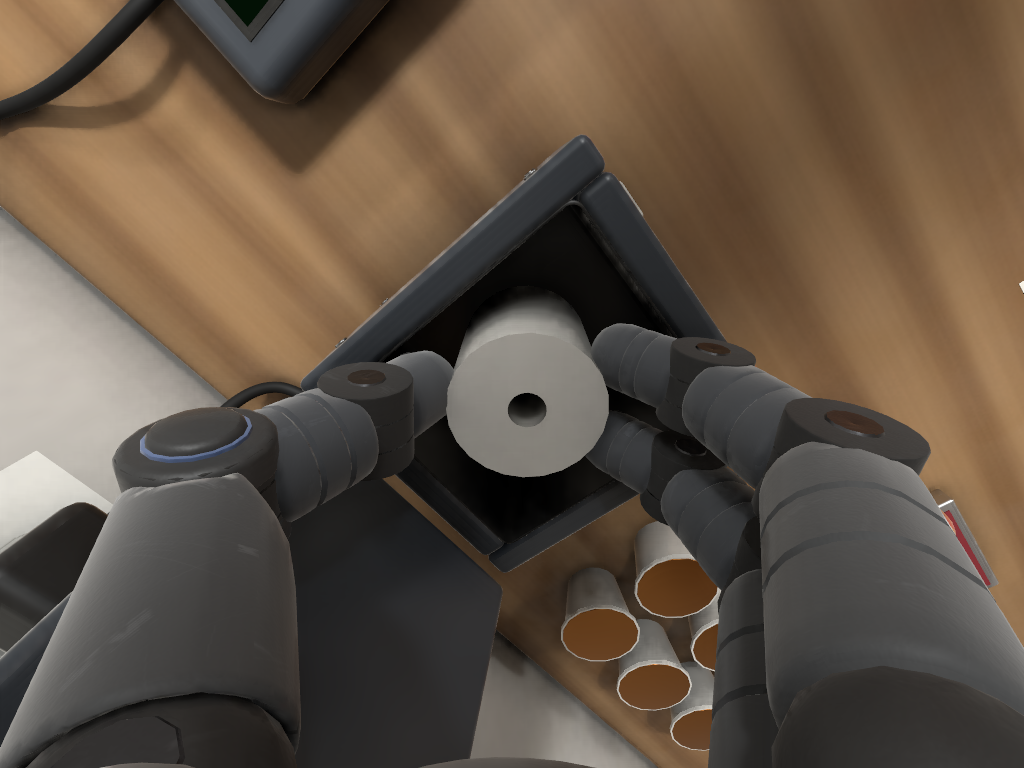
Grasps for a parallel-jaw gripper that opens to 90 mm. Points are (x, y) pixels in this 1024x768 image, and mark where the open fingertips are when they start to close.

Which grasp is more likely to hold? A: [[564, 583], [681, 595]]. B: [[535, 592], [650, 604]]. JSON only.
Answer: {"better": "B", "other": "finger_hits_object"}

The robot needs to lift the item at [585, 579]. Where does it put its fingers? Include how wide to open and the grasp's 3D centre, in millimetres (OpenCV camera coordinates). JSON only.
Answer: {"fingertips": [[546, 577], [642, 610]], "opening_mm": 68, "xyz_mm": [52, 133, 297]}

